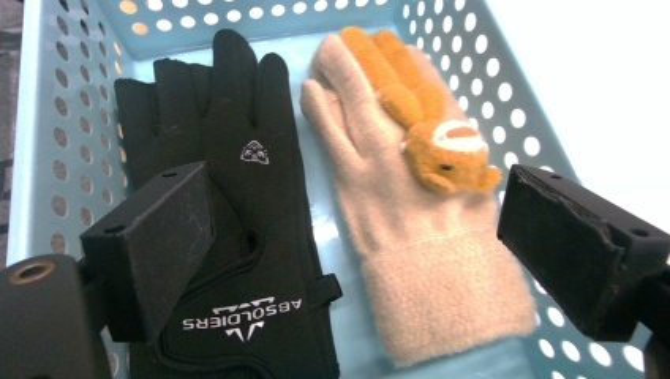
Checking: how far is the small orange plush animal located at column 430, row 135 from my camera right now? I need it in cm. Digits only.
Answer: 16.2
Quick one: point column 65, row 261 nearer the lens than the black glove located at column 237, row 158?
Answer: Yes.
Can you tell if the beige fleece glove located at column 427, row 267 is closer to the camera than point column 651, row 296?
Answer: No.
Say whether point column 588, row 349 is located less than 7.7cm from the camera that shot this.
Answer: No.
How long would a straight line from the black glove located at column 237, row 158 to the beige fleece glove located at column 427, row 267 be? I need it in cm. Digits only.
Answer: 10.6
